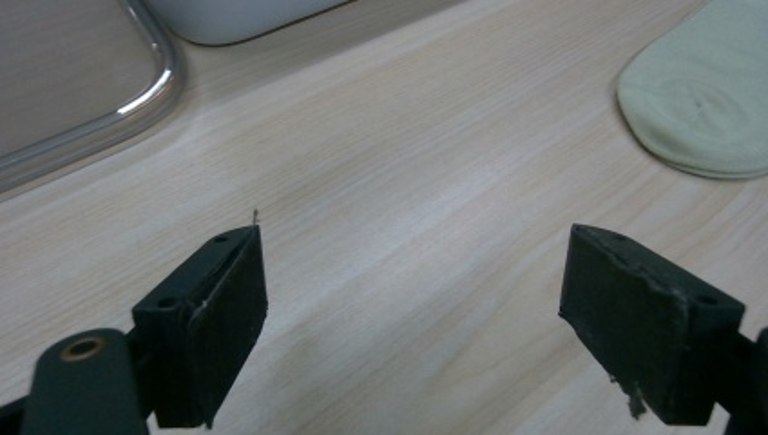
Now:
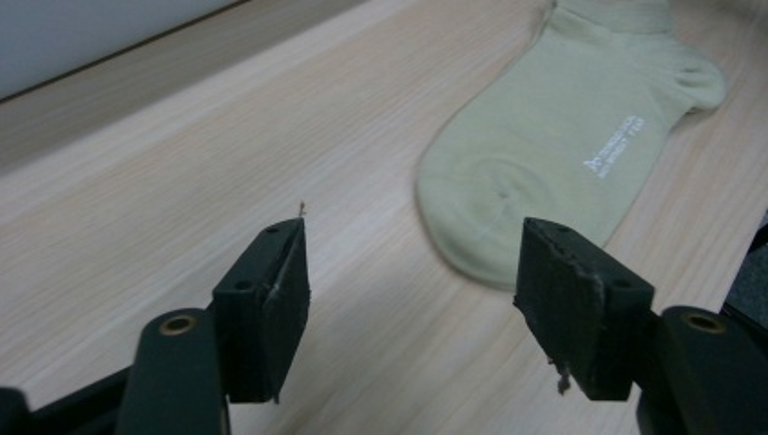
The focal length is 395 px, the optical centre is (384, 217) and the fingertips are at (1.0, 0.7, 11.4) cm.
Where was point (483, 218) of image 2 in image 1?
[681, 117]
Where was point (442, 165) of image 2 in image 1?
[640, 80]
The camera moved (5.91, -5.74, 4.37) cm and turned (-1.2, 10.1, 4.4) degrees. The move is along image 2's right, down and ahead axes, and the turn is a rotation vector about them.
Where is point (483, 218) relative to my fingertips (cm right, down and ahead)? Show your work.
Same point in image 1: (681, 117)
Lens distortion: small
Corrected for the turn = (681, 117) rotated by (1.2, -10.1, -4.4) degrees = (578, 101)
Shift in y = 101 − 218 = -117 px
Pixels from centre = 101 − 217 = -116 px
Depth = (focal length × move down − pixels from centre × move ahead) ÷ shift = (395 × (-5.74) − (-116) × 4.37) ÷ (-117) = (-2267.3 − (-506.92)) ÷ (-117) = -1760.38 ÷ (-117) = 15.0 cm
Right of the camera = (x − centre x) × depth ÷ focal length = (483 − 384) × 15.0 ÷ 395 = 3.8 cm
Down from the camera = (y − centre y) × depth ÷ focal length = (218 − 217) × 15.0 ÷ 395 = 0.0 cm
From the fingertips = (right, down, depth) − fingertips = (3.8, 0.0, 15.0) − (1.0, 0.7, 11.4) = (2.8, -0.7, 3.6) cm
Would closing now pinch that exact spot? no
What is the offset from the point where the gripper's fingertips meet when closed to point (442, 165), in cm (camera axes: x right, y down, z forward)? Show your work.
Same point in image 1: (640, 80)
Lens distortion: small
Corrected for the turn = (640, 80) rotated by (1.2, -10.1, -4.4) degrees = (542, 68)
Shift in x = 542 − 442 = 100 px
Pixels from centre = 542 − 384 = 158 px
Depth = (focal length × move right − pixels from centre × move ahead) ÷ shift = (395 × 5.91 − 158 × 4.37) ÷ 100 = (2334.45 − 690.46) ÷ 100 = 1643.99 ÷ 100 = 16.4 cm
Right of the camera = (x − centre x) × depth ÷ focal length = (442 − 384) × 16.4 ÷ 395 = 2.4 cm
Down from the camera = (y − centre y) × depth ÷ focal length = (165 − 217) × 16.4 ÷ 395 = -2.2 cm
From the fingertips = (right, down, depth) − fingertips = (2.4, -2.2, 16.4) − (1.0, 0.7, 11.4) = (1.4, -2.9, 5.0) cm
Would closing now pinch that exact spot? no
